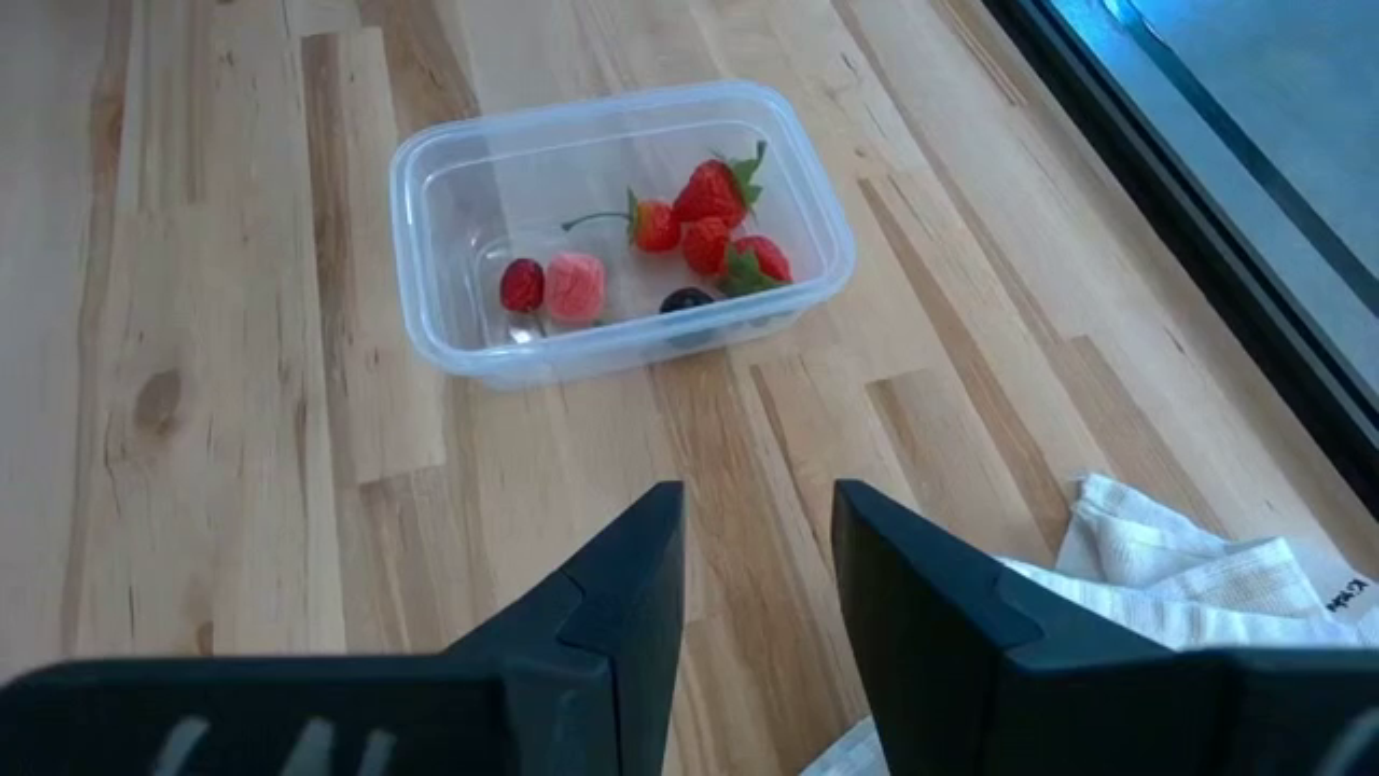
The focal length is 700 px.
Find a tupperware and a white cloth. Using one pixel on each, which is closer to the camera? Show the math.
Tupperware: pixel (500, 175), depth ≈ 31.7 cm
White cloth: pixel (1203, 591), depth ≈ 25.2 cm
Comparison: 25.2 < 31.7
Closer: white cloth
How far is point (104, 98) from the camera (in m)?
0.35
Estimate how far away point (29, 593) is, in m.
0.25
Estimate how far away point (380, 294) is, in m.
0.31
